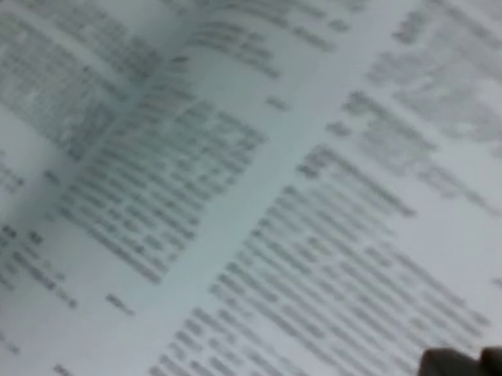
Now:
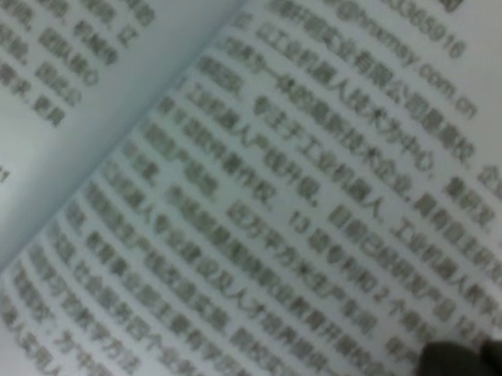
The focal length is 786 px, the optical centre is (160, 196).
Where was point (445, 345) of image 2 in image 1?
on the gripper
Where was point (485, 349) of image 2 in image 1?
on the gripper
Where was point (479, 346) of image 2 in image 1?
on the gripper
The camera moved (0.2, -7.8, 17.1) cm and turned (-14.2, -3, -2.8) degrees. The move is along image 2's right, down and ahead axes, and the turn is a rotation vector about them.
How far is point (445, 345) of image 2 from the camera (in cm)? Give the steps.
Same point in image 1: it moves with the camera, so can't triangulate
Depth by eye ~ 11.6 cm
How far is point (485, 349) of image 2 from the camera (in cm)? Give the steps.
Same point in image 1: it moves with the camera, so can't triangulate
Depth by eye ~ 11.5 cm
